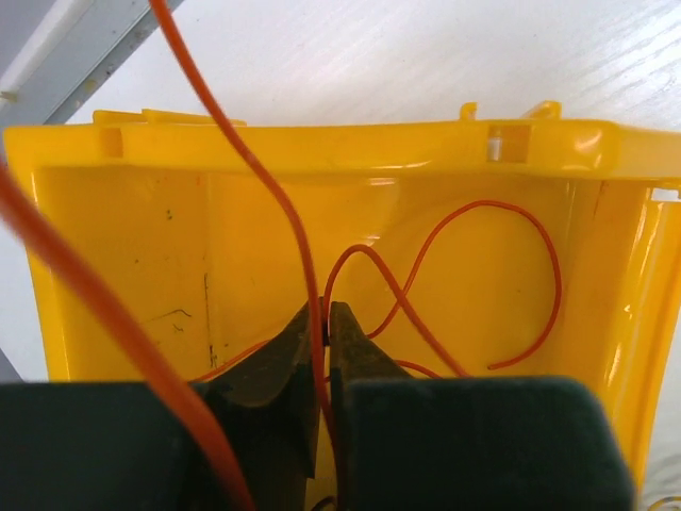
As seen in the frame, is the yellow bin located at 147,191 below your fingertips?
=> no
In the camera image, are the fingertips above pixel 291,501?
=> yes
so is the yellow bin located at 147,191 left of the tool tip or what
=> yes
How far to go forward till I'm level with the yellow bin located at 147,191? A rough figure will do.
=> 3 cm
